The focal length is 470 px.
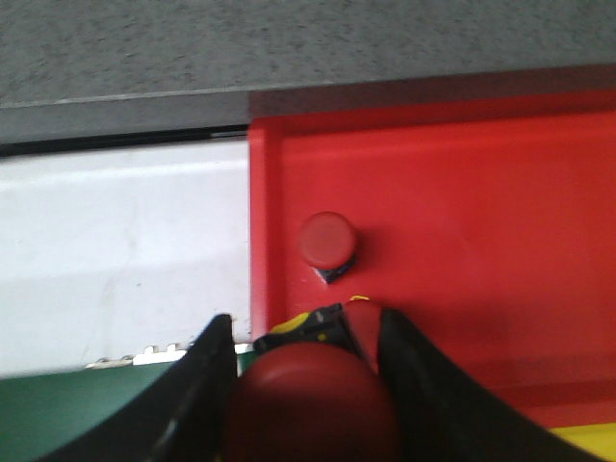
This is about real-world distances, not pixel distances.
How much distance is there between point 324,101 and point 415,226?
123 millimetres

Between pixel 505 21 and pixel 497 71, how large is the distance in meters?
0.039

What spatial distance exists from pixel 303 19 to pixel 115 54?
0.431ft

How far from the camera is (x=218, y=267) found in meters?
0.382

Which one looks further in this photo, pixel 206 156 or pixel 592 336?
pixel 206 156

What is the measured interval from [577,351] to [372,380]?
316 mm

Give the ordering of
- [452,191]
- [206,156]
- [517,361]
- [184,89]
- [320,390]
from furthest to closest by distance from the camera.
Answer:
[206,156]
[452,191]
[517,361]
[184,89]
[320,390]

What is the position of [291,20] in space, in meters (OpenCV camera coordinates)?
(-0.009, -0.137, 0.327)

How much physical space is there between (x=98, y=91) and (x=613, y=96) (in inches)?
14.86

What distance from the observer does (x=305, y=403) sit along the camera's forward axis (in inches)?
3.60

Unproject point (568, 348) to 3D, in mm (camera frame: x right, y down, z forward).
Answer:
(191, 93, 346)

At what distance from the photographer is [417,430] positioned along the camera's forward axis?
0.083 m

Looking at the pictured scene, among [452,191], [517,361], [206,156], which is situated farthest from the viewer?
[206,156]

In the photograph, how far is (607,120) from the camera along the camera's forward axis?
39.0cm

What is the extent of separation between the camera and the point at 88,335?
37.2 centimetres

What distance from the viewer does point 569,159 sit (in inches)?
15.14

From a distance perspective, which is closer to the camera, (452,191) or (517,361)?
(517,361)

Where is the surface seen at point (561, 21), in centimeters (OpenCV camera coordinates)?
(17.5, -13.5, 32.5)

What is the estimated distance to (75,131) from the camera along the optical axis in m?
0.366

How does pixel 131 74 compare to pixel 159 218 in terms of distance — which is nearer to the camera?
pixel 131 74

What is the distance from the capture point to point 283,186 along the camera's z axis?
0.393 m

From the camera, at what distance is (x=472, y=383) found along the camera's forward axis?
3.20 inches

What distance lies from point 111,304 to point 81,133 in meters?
0.137
